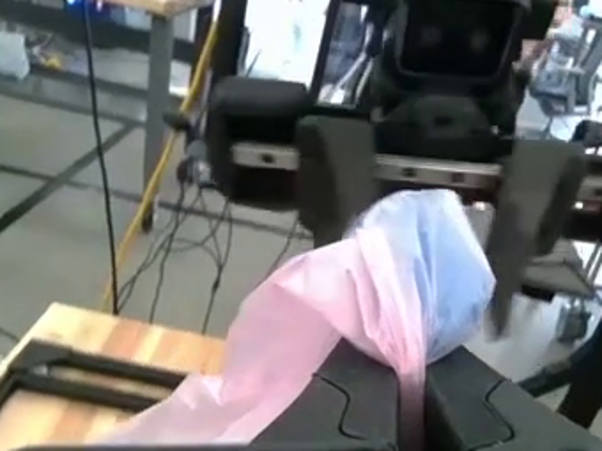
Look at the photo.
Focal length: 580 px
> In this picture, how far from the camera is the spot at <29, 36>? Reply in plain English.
The camera is separated from the spot at <29, 36> by 3.11 m.
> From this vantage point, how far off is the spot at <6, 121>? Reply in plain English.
The spot at <6, 121> has a depth from the camera of 3.51 m.
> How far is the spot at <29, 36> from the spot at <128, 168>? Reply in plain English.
The Euclidean distance from the spot at <29, 36> to the spot at <128, 168> measures 0.83 m.
